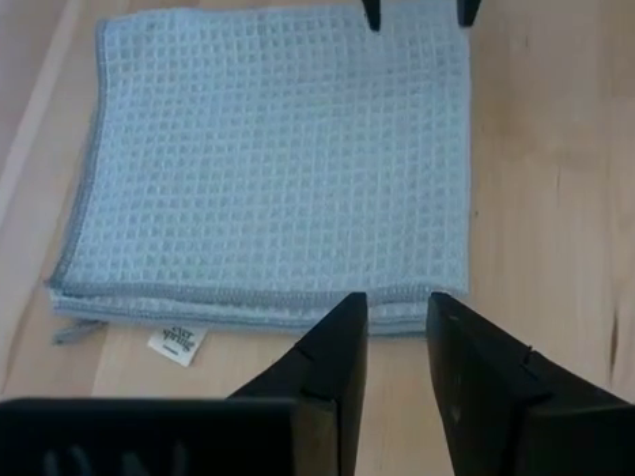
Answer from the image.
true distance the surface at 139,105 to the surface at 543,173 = 22.6 centimetres
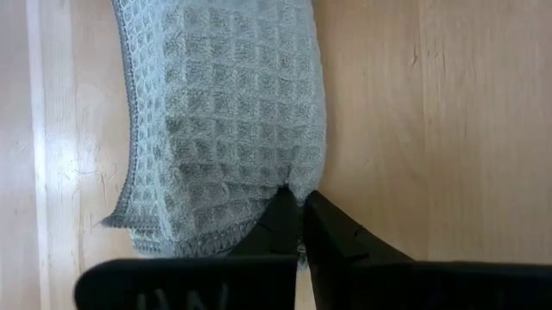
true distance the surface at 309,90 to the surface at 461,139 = 4.9 centimetres
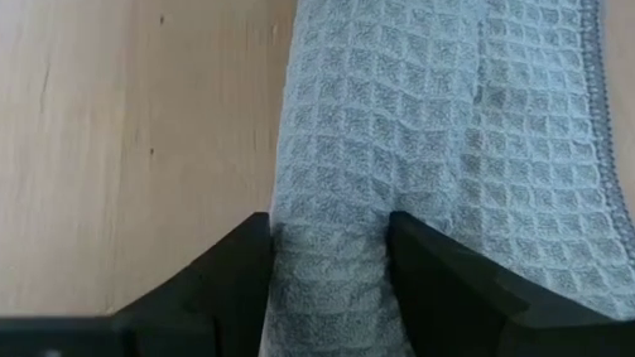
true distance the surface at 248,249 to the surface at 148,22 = 8.3 centimetres
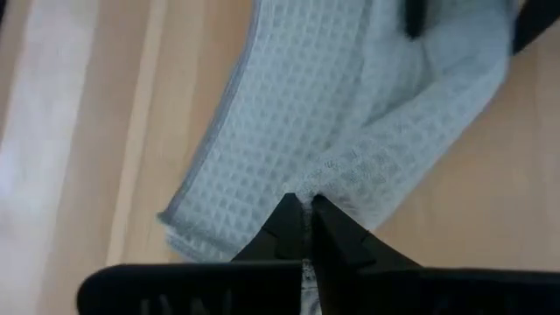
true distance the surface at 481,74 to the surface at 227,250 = 14.9 centimetres
